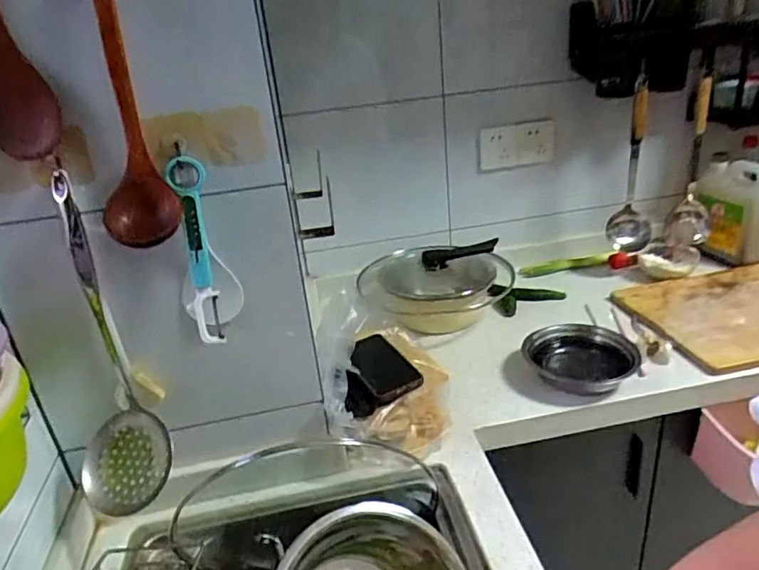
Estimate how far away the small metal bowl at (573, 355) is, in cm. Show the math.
Edges: (523, 357), (641, 357)
Real size ≈ 19.5 cm
Apparent size = 641 - 523 = 118 px
Focal length ≈ 560 px
Distance = focal length * real size / apparent size = 560 * 19.5 / 118 = 92.5 cm
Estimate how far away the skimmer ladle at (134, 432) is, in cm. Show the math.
Edges: (65, 171), (102, 516)
Real size ≈ 36.6 cm
Apparent size = sqrt((102 - 65)^2 + (516 - 171)^2) = 347 px
Distance = focal length * real size / apparent size = 560 * 36.6 / 347 = 59.1 cm
